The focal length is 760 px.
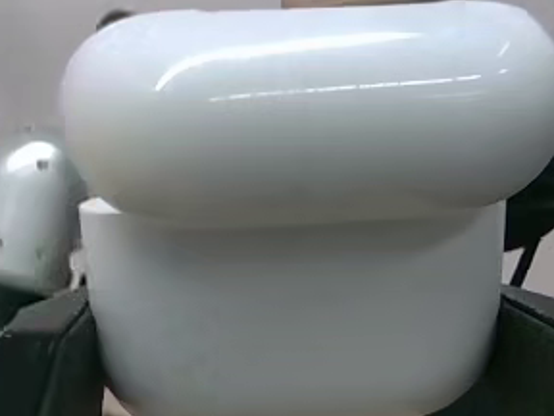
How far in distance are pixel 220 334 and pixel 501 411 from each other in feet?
0.122

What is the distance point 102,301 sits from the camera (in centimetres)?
8.9

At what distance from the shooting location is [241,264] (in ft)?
0.277

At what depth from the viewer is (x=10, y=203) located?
310 mm

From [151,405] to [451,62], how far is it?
0.168 ft

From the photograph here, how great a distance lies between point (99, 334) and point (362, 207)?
0.122 feet

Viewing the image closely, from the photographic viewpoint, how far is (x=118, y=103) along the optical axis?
71 millimetres

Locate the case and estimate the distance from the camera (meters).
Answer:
[299,251], 0.084 meters

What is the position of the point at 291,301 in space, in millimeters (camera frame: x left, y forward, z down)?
(-2, 86, 11)

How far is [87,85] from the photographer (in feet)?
0.240

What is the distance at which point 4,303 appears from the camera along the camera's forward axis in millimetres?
306

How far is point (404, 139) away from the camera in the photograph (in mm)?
73

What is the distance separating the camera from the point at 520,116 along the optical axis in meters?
0.074

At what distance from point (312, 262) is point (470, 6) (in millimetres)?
31

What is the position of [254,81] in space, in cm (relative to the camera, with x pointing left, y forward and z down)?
(0.2, 7.2, -1.2)
